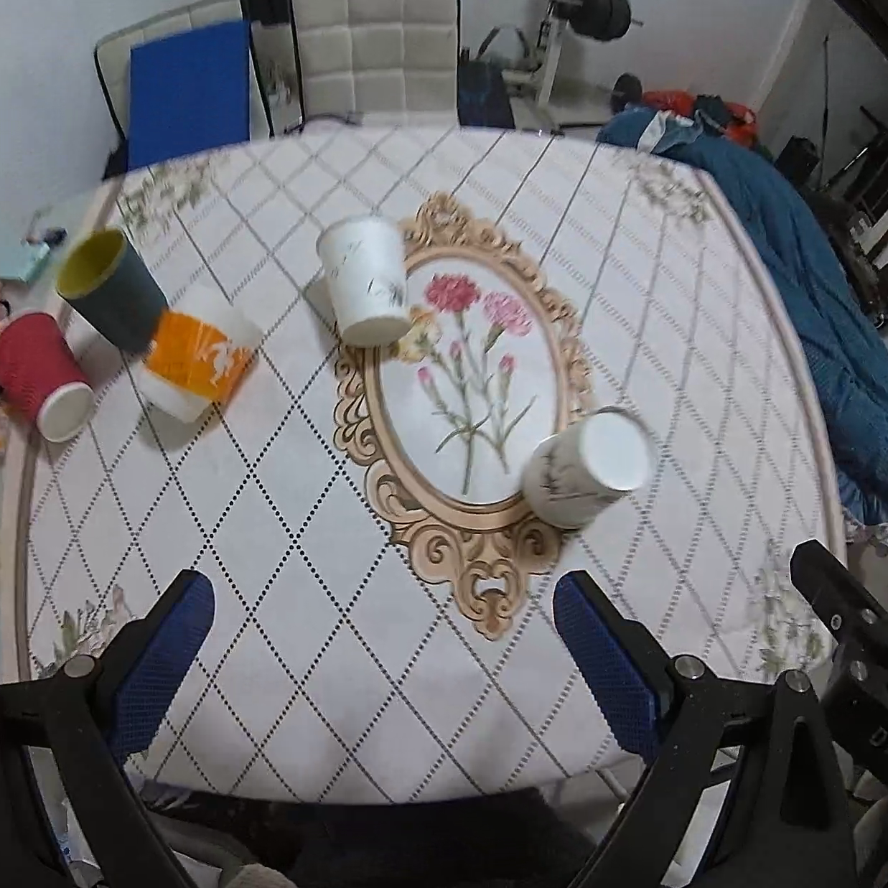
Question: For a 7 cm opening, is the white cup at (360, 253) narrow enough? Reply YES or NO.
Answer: YES

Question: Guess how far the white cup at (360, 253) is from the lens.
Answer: around 29.9 cm

